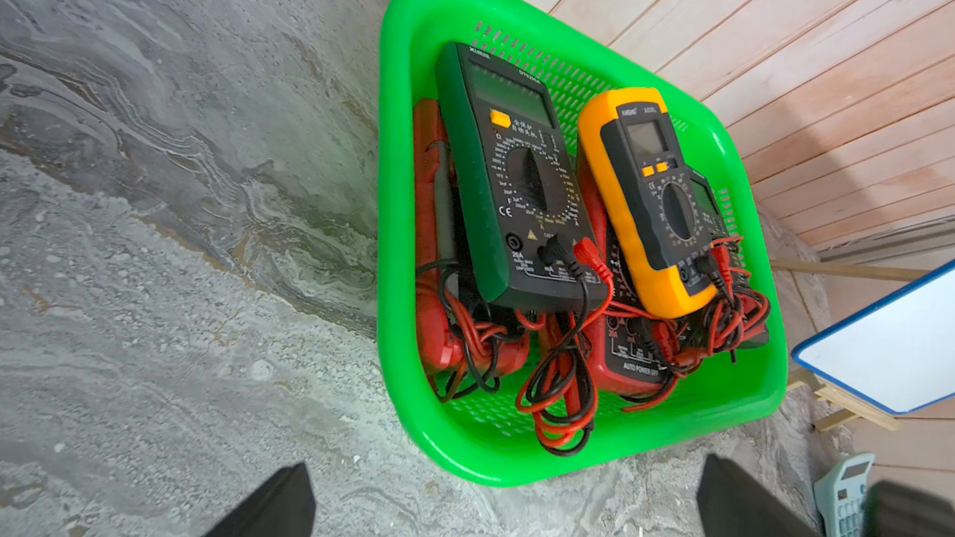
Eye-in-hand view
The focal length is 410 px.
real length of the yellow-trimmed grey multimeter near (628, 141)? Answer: 136 mm
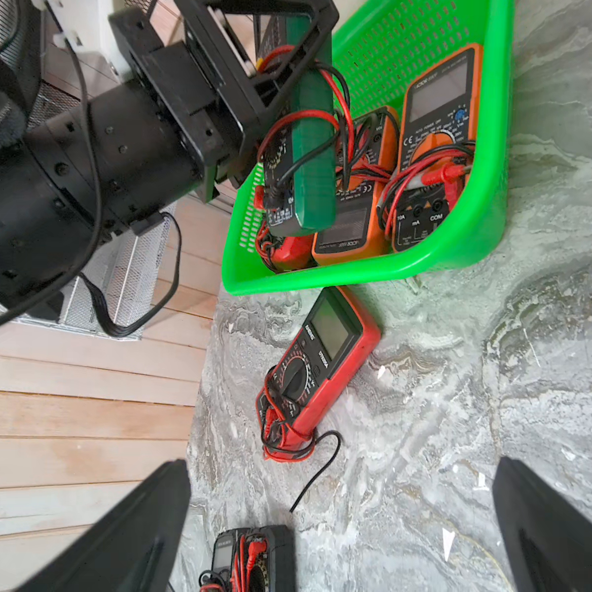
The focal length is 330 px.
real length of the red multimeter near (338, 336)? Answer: 192 mm
